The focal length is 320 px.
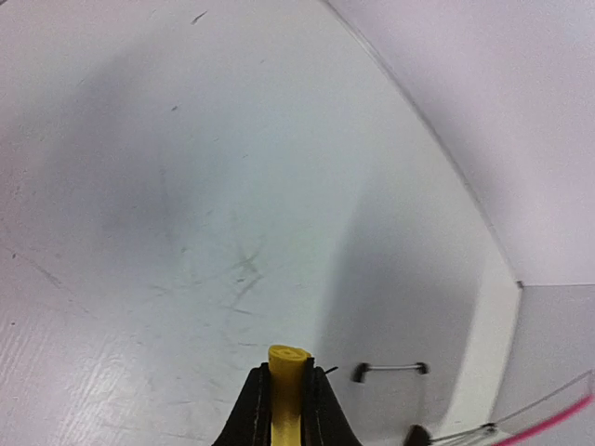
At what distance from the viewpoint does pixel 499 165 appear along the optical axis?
0.504 m

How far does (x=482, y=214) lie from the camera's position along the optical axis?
22.94 inches

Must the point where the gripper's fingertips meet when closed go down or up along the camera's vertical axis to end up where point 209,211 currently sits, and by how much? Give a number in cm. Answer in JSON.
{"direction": "up", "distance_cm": 5.7}

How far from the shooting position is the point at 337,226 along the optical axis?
1.115 ft

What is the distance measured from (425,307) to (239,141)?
34.5 cm

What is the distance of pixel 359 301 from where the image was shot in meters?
0.345

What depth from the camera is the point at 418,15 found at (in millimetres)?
369

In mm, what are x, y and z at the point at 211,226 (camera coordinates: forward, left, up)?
(260, 65, -7)

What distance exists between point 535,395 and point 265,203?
819mm

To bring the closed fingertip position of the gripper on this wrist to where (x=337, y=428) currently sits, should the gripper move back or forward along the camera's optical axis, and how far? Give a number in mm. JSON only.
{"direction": "back", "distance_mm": 34}

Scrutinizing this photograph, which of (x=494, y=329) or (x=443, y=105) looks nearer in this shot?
(x=443, y=105)

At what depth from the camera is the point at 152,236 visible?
23.1cm

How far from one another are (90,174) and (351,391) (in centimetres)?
34.6

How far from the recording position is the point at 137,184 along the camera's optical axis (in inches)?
8.97

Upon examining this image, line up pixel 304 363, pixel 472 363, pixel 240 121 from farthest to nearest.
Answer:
pixel 472 363
pixel 240 121
pixel 304 363

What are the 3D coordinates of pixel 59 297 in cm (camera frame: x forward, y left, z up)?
(18.4, 16.9, -5.9)

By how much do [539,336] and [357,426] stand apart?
0.653m

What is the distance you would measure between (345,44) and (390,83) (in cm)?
9.7

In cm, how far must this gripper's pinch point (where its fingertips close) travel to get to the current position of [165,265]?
17.2

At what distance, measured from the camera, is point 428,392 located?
0.415 m

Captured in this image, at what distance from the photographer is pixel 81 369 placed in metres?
0.184

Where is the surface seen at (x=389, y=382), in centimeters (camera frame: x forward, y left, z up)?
(36.4, -13.1, -21.7)

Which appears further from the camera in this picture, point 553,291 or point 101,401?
point 553,291

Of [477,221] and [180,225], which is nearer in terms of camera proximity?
[180,225]

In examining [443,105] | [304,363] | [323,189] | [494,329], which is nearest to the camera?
[304,363]

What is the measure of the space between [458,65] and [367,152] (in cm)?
22.3

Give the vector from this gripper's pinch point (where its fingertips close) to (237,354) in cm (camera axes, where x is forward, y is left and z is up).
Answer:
(16.4, 4.6, -6.8)
